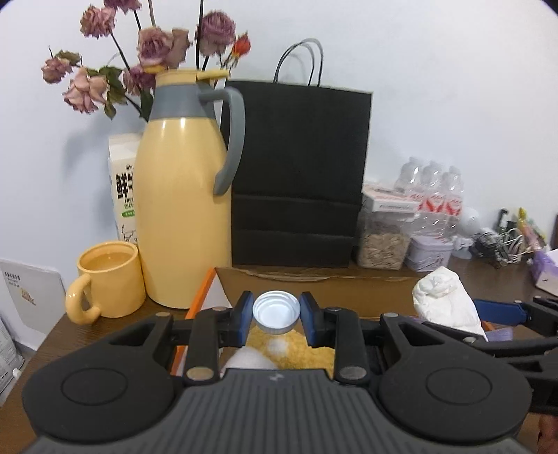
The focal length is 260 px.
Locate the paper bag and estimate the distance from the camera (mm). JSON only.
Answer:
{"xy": [296, 175], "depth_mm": 439}

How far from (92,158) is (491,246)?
1.07 m

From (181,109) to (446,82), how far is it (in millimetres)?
614

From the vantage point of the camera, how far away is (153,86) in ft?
0.97

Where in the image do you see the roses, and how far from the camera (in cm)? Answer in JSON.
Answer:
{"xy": [153, 45], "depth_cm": 25.2}

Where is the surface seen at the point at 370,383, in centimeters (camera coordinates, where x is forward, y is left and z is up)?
(5.7, -2.4, -3.9)

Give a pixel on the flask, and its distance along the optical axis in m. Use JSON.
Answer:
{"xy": [181, 196], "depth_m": 0.288}

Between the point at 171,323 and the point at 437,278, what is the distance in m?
0.19

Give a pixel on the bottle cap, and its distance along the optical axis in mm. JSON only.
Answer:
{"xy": [276, 312], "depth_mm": 132}

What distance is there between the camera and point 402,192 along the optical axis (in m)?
0.53

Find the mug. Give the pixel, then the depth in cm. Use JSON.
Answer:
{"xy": [108, 279], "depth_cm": 27.7}

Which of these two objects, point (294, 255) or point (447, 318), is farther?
point (294, 255)

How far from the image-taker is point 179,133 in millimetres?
275

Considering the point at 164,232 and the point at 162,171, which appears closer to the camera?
the point at 162,171

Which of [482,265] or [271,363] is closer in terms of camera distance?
[271,363]

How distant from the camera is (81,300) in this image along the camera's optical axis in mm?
243

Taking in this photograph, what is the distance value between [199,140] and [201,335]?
0.26 meters

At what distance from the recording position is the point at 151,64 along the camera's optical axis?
268mm

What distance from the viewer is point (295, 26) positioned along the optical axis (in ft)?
1.39

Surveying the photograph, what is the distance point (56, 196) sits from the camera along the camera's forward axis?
0.52 metres

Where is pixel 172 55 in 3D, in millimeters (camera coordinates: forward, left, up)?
(277, 145, 244)

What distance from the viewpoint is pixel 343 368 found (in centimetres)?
6.2
